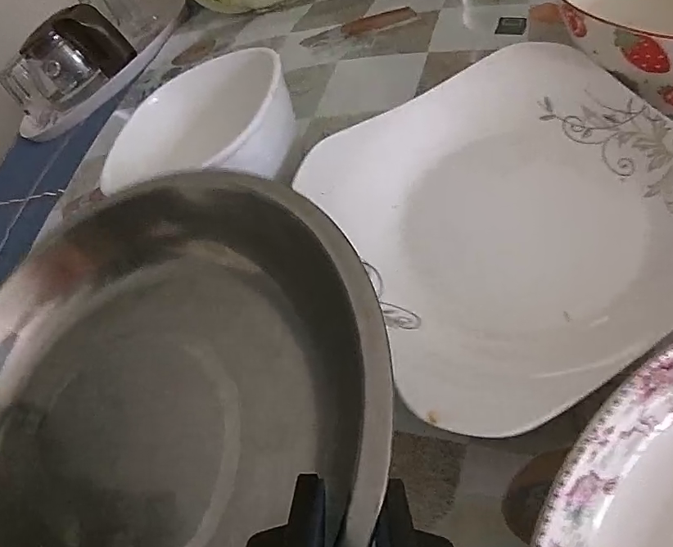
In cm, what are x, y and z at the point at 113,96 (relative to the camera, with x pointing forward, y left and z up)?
(49.4, 24.2, 20.4)

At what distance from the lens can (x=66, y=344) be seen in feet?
0.70

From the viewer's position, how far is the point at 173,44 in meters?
0.49

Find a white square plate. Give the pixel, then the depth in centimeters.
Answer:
[530,241], 19.9 centimeters

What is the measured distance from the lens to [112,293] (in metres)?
0.21

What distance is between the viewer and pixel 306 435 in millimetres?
148

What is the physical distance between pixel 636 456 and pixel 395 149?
0.17 metres

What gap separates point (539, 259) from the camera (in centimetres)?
19.3

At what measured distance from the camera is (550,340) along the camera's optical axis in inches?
6.72

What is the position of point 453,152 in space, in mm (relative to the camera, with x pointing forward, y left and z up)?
(240, -57, 61)

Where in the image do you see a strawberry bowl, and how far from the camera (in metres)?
(653, 20), 0.232 metres

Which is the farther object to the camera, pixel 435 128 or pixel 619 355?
pixel 435 128

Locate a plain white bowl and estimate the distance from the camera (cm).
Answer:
(211,118), 31.2 cm

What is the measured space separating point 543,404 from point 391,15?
12.95 inches

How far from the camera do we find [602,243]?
185 millimetres

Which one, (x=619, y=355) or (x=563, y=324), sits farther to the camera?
(x=563, y=324)

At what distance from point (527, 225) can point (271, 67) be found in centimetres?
15.4

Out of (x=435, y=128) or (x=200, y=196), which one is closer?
(x=200, y=196)

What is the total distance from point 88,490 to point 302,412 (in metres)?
0.10

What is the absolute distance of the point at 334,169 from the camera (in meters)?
0.24
